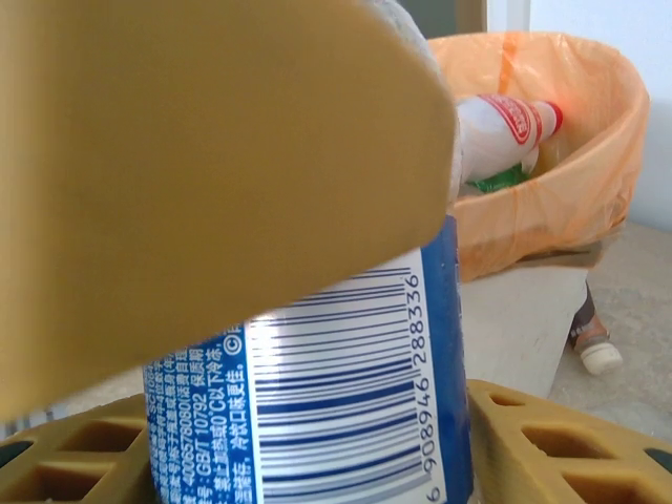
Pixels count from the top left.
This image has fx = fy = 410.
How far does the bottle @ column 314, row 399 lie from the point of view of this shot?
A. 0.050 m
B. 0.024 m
A.
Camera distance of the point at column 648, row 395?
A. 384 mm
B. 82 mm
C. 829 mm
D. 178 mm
A.
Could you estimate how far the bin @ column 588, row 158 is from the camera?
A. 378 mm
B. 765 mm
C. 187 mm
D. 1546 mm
C.
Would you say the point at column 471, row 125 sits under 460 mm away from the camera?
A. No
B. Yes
B.
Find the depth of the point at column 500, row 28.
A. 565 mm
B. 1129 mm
A.
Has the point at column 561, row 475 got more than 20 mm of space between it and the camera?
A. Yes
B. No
A.
